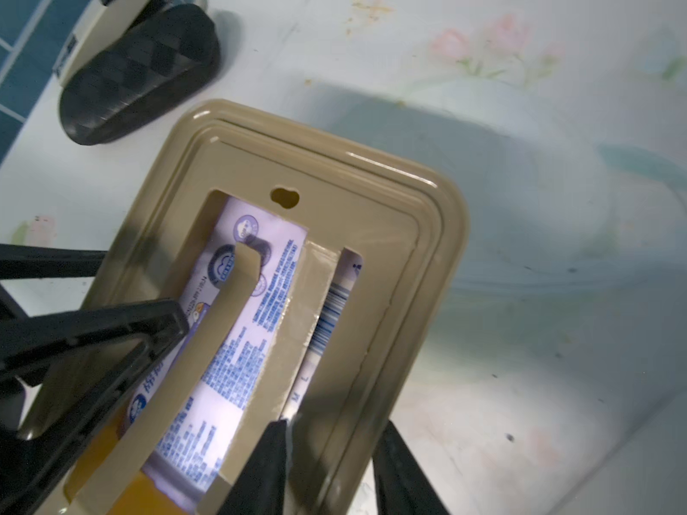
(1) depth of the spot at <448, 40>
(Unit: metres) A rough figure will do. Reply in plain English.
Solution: Seen from the camera, the spot at <448, 40> lies at a depth of 0.23 metres.
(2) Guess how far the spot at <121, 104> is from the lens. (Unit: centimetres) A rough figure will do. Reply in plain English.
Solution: In camera coordinates, the spot at <121, 104> has a depth of 24 centimetres.
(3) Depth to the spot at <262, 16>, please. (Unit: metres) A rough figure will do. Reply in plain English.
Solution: The camera is separated from the spot at <262, 16> by 0.27 metres.
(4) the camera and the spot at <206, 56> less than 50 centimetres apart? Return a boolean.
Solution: true
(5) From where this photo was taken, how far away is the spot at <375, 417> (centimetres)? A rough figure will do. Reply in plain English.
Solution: In this image, the depth of the spot at <375, 417> is roughly 9 centimetres.
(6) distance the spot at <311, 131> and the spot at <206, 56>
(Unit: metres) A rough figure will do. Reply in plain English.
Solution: The direct distance between the spot at <311, 131> and the spot at <206, 56> works out to 0.19 metres.
